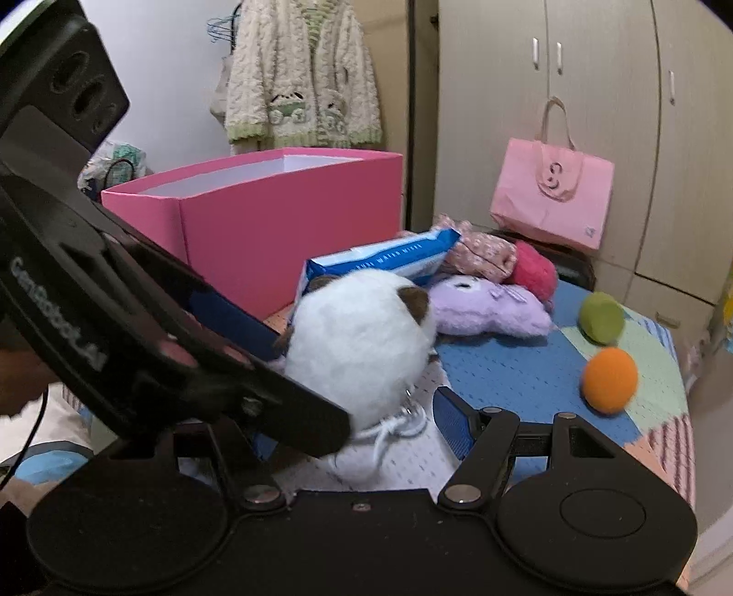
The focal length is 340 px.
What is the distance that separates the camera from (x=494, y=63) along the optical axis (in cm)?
75.6

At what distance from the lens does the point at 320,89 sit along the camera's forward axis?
0.953 meters

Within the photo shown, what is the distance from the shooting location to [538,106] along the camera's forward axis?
0.752 m

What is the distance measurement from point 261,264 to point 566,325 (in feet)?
0.858

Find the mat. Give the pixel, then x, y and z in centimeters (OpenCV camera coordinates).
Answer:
(513,367), at (10.5, 3.4, 21.9)

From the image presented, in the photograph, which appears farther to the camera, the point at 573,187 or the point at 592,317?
the point at 573,187

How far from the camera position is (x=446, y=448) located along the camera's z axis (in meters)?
0.164

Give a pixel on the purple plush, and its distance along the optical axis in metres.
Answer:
(490, 310), 0.228 metres

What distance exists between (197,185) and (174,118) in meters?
1.236

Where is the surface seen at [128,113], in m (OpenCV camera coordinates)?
(-0.973, -0.856, 0.988)

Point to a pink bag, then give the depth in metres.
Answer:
(552, 197), 0.757 metres

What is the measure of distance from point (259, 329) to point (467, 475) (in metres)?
0.141

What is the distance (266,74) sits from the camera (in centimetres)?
81.5

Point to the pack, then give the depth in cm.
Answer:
(385, 259), 20.7 cm

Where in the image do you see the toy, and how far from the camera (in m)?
[362,344], 0.144 m

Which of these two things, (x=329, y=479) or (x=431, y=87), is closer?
(x=329, y=479)

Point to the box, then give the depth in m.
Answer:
[275,220], 0.241 m

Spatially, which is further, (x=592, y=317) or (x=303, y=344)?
(x=592, y=317)

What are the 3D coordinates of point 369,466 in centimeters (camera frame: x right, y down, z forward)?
(0.4, 7.1, 15.4)

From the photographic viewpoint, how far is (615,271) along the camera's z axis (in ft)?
2.709

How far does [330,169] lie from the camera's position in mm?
272

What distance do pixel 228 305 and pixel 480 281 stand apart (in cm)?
17.9

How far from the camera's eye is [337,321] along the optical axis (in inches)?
5.81
